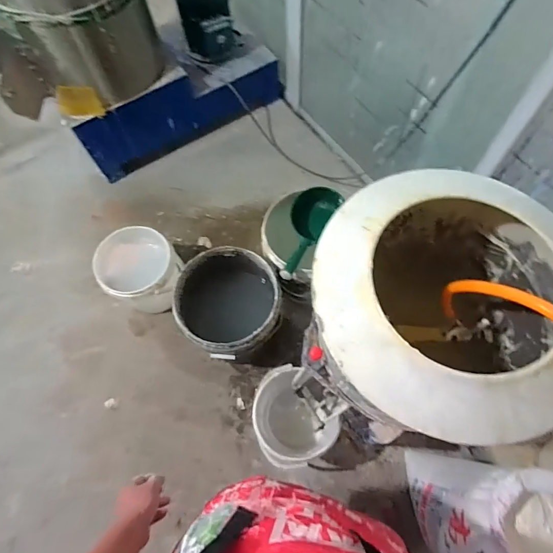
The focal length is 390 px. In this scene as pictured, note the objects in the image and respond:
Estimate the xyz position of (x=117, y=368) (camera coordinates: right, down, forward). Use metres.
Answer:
(-0.562, 0.329, 1.411)

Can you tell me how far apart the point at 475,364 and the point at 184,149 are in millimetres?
1432

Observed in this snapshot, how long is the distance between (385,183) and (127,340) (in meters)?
1.134

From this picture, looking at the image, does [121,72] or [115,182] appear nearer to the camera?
[121,72]

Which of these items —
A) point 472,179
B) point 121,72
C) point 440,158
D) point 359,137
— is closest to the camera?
point 472,179

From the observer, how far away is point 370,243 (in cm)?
61.7

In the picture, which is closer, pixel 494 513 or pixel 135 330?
pixel 494 513

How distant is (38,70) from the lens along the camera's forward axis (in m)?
1.293

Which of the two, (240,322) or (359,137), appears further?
(359,137)

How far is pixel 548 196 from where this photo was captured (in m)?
1.028

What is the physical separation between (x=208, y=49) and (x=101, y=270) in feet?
3.370

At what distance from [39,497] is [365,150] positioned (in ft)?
5.501

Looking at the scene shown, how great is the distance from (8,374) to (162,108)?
3.766 ft

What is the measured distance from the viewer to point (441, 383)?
53.3 centimetres

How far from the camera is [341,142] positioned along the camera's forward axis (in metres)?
1.680

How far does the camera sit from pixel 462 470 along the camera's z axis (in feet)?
3.619

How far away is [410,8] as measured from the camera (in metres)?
1.043

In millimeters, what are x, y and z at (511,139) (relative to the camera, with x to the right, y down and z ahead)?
(630, -365, 1012)

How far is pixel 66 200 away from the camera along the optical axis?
5.346 feet

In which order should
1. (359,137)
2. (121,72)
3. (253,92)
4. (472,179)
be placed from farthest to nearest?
1. (253,92)
2. (359,137)
3. (121,72)
4. (472,179)

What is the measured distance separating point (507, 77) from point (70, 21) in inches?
46.86

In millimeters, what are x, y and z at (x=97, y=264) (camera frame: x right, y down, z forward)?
(-573, -38, 1283)

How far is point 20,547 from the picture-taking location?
1.247 meters
